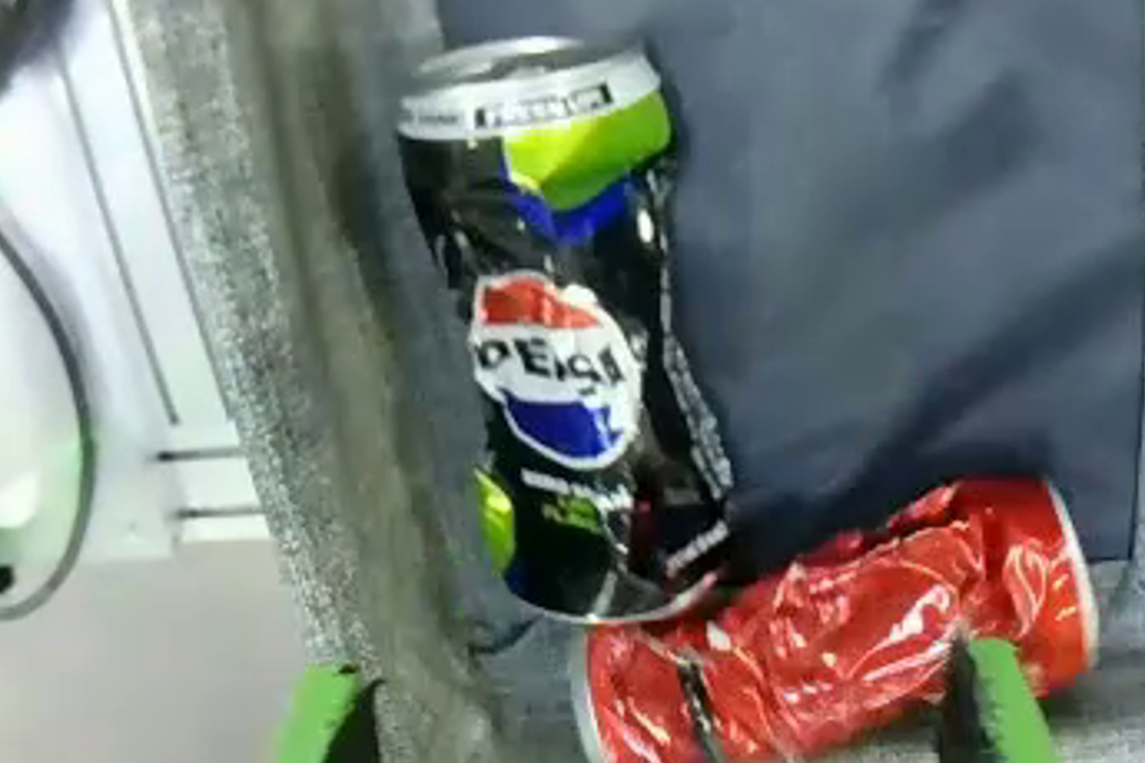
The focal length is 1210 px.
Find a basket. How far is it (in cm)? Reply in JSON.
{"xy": [243, 58], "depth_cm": 22.3}
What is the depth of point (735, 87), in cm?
26.9
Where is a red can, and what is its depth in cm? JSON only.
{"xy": [841, 628], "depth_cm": 28.5}
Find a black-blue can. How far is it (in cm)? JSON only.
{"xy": [562, 340], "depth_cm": 25.5}
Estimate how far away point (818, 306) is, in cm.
28.9
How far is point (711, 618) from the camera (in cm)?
29.8
